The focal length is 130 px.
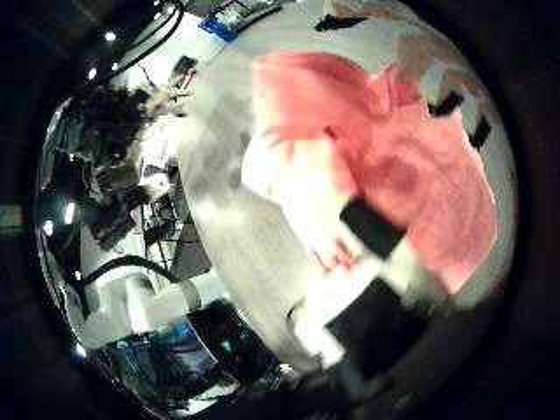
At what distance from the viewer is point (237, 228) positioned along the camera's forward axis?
0.244 metres

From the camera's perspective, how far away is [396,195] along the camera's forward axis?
0.255 feet

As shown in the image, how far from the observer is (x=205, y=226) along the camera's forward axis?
308mm

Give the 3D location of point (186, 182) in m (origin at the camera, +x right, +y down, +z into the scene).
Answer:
(-0.294, -0.079, 0.382)

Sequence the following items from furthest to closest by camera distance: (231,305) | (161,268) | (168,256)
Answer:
(168,256)
(231,305)
(161,268)

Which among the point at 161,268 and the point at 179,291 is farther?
the point at 161,268

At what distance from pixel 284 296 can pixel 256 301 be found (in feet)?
0.240

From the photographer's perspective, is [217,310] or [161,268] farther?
[217,310]

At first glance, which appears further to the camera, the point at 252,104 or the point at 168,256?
the point at 168,256

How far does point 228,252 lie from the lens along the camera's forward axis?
0.854ft

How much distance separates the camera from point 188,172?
37.5cm

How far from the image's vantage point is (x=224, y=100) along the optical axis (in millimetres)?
282

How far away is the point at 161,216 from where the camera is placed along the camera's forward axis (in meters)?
1.224

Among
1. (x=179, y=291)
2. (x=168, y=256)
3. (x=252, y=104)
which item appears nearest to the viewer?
(x=252, y=104)

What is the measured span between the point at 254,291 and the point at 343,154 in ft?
0.850

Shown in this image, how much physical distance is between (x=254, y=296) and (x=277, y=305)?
2.05 inches

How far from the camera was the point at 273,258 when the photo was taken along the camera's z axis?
200mm

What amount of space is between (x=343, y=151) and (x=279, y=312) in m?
0.259

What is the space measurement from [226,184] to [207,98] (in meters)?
0.372

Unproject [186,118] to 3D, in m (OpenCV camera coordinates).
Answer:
(-0.396, -0.395, 0.443)

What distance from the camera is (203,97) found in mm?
366

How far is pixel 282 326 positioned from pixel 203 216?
0.998ft

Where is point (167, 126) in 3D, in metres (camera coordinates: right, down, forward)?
(-1.942, -1.435, 1.689)
